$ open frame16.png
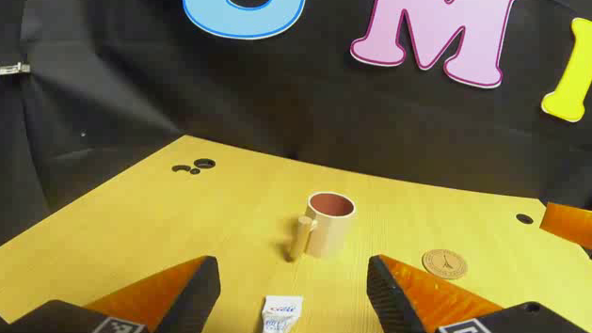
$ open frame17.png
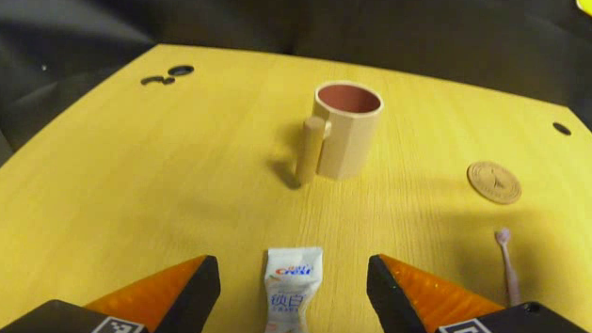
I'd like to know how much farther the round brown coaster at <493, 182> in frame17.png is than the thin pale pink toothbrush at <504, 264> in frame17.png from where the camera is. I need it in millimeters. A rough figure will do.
Roughly 96 mm
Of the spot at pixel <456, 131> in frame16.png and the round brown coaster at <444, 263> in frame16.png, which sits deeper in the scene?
The spot at pixel <456, 131> in frame16.png
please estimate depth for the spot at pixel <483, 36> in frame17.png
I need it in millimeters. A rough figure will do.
Roughly 461 mm
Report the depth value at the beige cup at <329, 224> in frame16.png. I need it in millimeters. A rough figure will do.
Roughly 436 mm
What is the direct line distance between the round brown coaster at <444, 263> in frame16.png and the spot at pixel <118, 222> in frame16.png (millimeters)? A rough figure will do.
Roughly 578 mm
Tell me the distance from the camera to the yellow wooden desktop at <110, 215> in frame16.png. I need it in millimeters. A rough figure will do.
Roughly 458 mm
